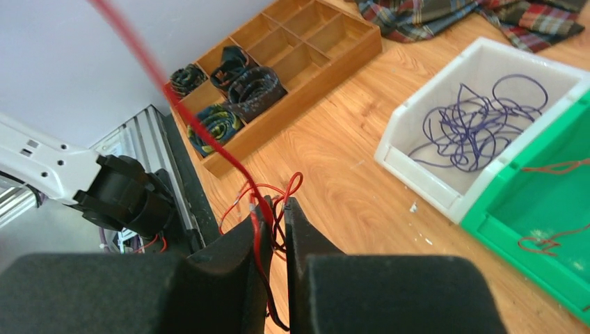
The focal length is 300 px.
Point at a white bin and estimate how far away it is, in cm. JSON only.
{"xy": [478, 65], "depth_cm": 35.2}
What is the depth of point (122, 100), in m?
0.636
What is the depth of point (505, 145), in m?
0.342
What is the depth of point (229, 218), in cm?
43.9
